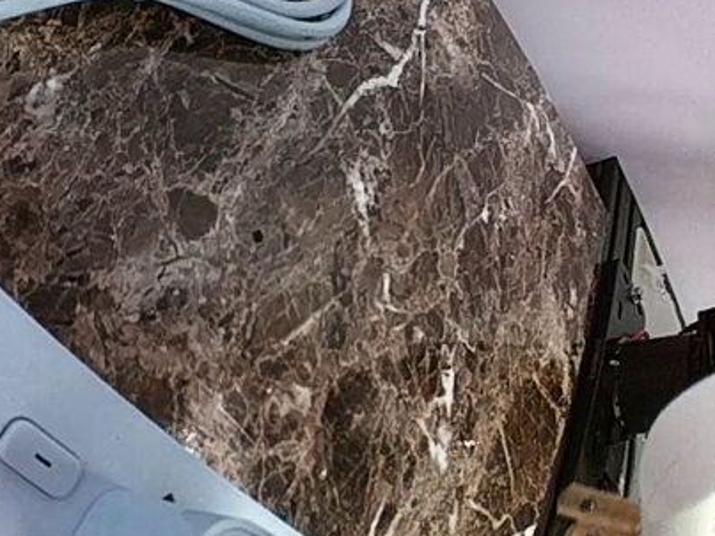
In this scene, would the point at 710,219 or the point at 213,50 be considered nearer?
the point at 213,50

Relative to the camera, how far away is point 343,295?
217 mm

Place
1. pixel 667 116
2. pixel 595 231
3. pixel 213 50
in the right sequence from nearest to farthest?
pixel 213 50 → pixel 595 231 → pixel 667 116

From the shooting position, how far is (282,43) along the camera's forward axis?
0.210 m

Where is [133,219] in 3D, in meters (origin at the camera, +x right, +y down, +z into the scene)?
(-0.062, -0.014, 0.161)

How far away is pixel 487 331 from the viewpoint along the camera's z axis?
28.6 cm

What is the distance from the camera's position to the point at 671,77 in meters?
0.437

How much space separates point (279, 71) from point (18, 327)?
141 millimetres

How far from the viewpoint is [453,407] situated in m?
0.255

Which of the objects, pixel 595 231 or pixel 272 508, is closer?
pixel 272 508

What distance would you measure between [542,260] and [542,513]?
14.3 centimetres

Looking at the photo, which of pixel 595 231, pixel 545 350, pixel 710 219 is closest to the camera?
pixel 545 350

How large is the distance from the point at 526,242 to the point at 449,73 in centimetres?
10.2

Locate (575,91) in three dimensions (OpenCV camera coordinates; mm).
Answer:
(186, -148, 480)

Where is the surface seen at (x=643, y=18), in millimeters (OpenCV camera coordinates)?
(224, -191, 412)

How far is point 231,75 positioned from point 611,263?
33.1cm

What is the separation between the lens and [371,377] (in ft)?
0.725

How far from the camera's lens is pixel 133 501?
10.5cm

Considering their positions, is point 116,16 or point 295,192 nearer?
point 116,16

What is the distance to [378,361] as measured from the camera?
0.737ft

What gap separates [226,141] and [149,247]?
0.155 ft

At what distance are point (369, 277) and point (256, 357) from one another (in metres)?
0.063

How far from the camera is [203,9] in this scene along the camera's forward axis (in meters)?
0.179
